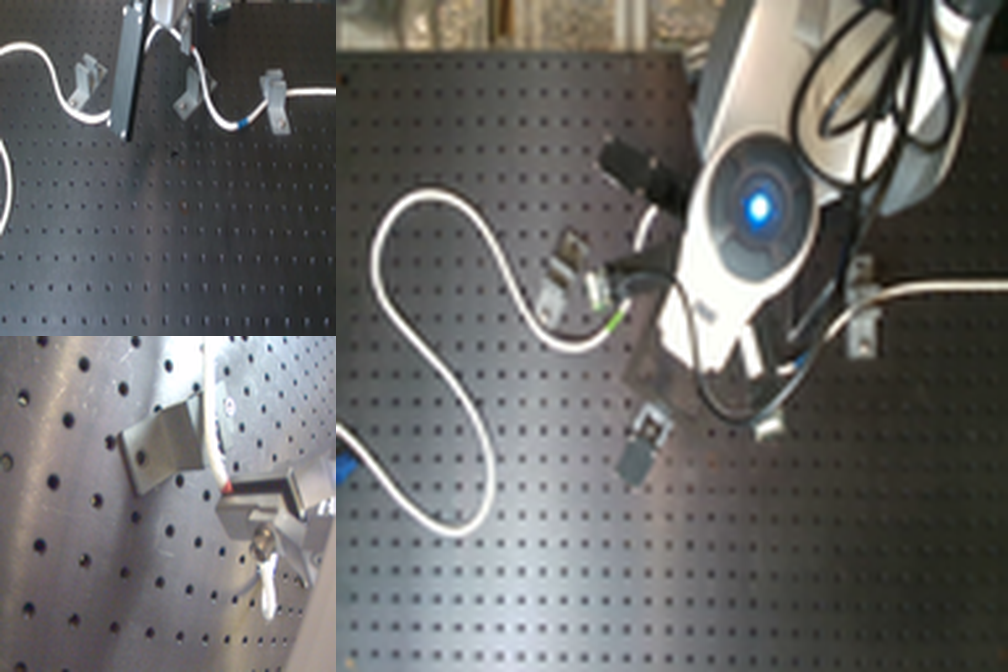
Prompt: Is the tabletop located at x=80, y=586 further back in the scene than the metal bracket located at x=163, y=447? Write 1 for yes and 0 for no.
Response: 0

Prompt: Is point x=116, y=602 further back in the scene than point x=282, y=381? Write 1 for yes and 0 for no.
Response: 0

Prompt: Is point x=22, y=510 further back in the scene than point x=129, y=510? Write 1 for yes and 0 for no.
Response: 0

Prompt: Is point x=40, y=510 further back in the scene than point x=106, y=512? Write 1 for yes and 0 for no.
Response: 0

